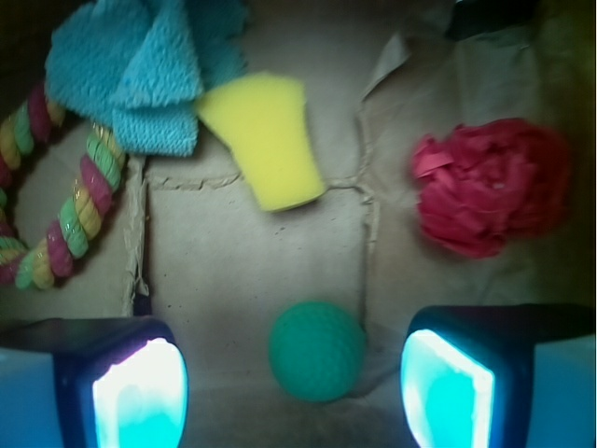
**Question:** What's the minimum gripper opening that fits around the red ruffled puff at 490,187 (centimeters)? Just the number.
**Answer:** 5.4

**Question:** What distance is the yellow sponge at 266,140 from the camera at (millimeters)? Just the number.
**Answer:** 119

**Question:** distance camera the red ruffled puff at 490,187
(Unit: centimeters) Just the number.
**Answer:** 10.3

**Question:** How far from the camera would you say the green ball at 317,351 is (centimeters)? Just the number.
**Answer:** 11.5

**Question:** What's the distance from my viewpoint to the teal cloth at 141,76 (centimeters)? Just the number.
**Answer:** 10.2

